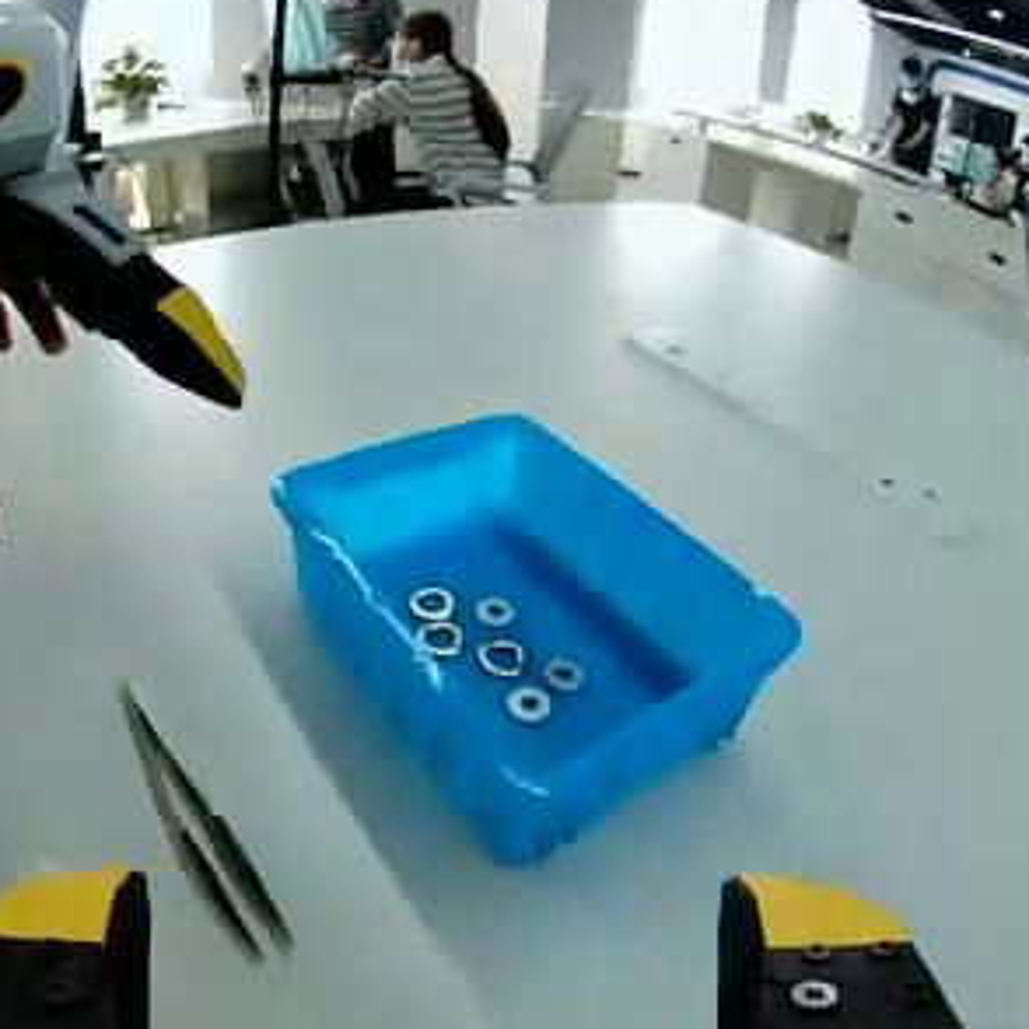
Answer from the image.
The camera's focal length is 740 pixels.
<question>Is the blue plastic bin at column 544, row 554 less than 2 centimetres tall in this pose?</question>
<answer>no</answer>
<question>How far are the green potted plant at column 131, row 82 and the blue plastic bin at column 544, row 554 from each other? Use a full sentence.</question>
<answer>The straight-line distance between the green potted plant at column 131, row 82 and the blue plastic bin at column 544, row 554 is 317.9 centimetres.</answer>
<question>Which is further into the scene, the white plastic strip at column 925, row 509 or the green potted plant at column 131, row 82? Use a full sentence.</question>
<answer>Between the white plastic strip at column 925, row 509 and the green potted plant at column 131, row 82, the greater distance from the camera belongs to the green potted plant.</answer>
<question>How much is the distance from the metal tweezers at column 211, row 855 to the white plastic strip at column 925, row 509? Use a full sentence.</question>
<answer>The 3D distance between the metal tweezers at column 211, row 855 and the white plastic strip at column 925, row 509 comes to 43.3 centimetres.</answer>
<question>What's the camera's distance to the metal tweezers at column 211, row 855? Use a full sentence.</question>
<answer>The metal tweezers at column 211, row 855 has a depth from the camera of 20.7 centimetres.</answer>
